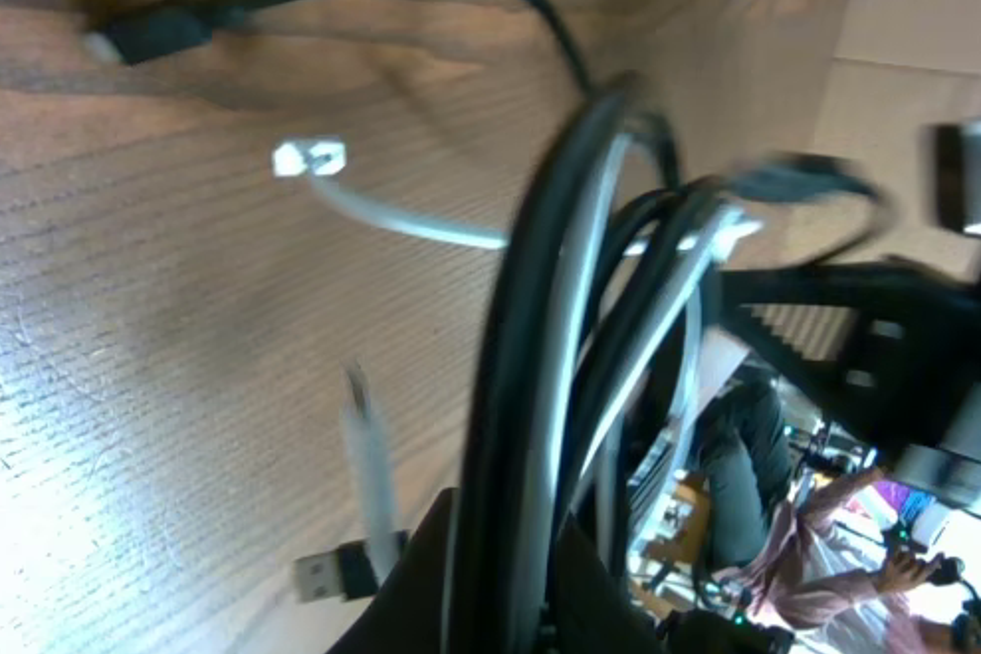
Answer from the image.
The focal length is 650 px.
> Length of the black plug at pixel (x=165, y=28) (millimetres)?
39
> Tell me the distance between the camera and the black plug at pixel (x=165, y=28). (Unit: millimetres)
155
